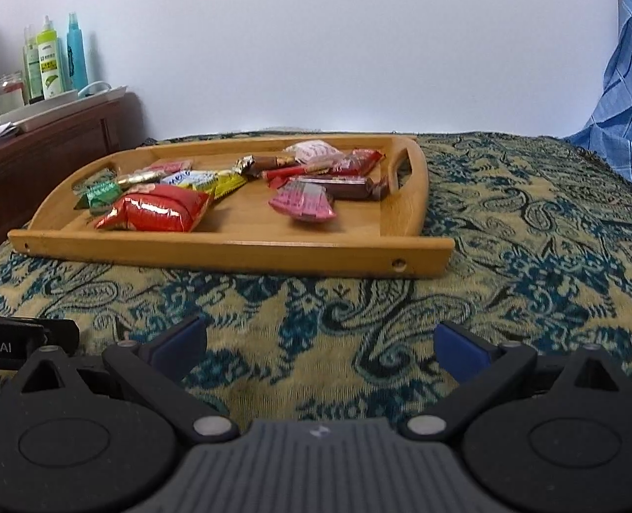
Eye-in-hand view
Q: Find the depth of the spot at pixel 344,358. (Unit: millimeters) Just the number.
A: 170
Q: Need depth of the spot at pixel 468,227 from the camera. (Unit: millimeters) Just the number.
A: 259
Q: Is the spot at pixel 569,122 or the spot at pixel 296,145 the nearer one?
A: spot at pixel 296,145
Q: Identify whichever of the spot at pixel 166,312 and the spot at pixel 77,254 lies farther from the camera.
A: spot at pixel 77,254
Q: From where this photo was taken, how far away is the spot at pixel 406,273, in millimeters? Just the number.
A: 209
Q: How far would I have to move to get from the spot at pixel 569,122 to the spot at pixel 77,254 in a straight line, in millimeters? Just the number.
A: 792
